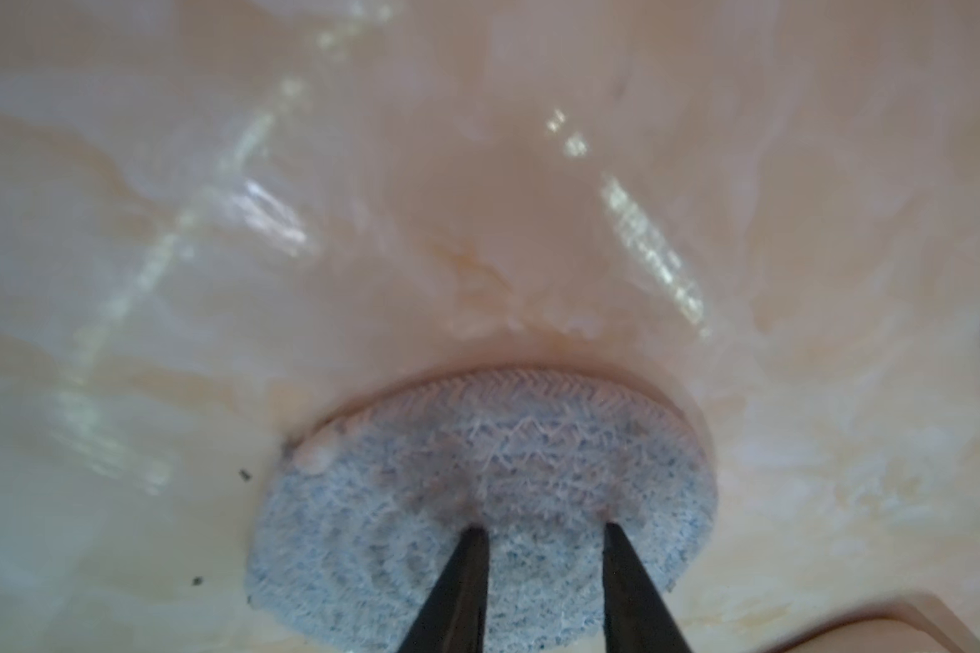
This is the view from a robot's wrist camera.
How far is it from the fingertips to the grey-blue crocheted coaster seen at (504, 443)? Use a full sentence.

Right now, the grey-blue crocheted coaster seen at (504, 443) is 30 mm from the gripper tips.

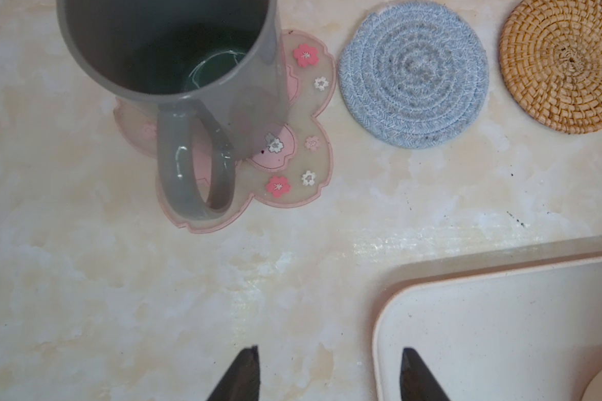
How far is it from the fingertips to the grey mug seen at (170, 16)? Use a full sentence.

Right now, the grey mug seen at (170, 16) is 179 mm from the gripper tips.

